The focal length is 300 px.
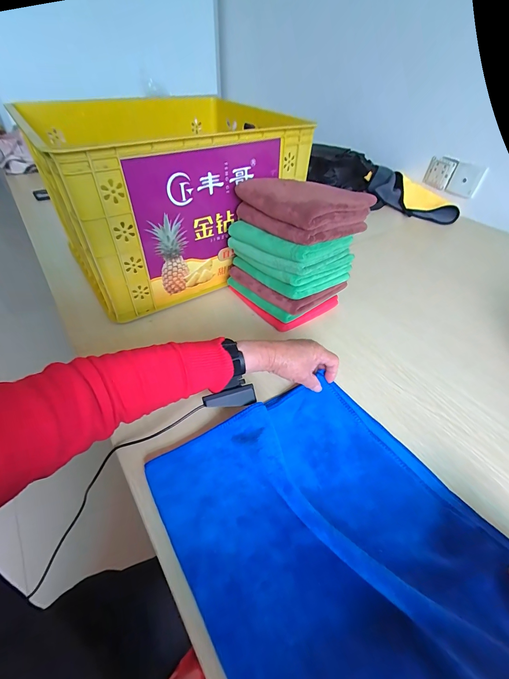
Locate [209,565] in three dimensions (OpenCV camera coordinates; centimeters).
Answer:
(-4.5, 22.7, 29.7)

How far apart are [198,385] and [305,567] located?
0.223 m

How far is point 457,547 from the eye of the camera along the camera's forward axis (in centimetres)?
31.0

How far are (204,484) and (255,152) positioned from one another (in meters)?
0.539

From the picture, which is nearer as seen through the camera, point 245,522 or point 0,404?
point 0,404

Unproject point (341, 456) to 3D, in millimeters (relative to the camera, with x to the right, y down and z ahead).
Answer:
(113, 152, 382)

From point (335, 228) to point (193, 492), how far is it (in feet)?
1.408

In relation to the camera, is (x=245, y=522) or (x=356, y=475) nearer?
(x=245, y=522)

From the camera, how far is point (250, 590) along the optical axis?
282mm

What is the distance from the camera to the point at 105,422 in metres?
0.304

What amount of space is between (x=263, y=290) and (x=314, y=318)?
0.126 m

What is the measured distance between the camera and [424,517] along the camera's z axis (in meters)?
0.331

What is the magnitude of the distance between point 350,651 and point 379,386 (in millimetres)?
317

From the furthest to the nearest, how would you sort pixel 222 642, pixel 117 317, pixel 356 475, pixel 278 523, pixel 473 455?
1. pixel 117 317
2. pixel 473 455
3. pixel 356 475
4. pixel 278 523
5. pixel 222 642

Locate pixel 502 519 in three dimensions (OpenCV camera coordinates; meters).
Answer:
(0.288, 0.209, 0.342)

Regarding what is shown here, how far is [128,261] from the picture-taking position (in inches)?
19.43

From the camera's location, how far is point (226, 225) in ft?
1.837

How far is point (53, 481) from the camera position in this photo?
415 millimetres

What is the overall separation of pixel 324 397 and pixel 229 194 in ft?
1.279

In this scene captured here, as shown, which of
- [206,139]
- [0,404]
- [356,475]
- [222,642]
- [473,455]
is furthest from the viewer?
[206,139]

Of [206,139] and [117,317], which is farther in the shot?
[117,317]

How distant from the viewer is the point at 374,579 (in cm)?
27.7

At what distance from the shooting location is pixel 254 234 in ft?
1.675
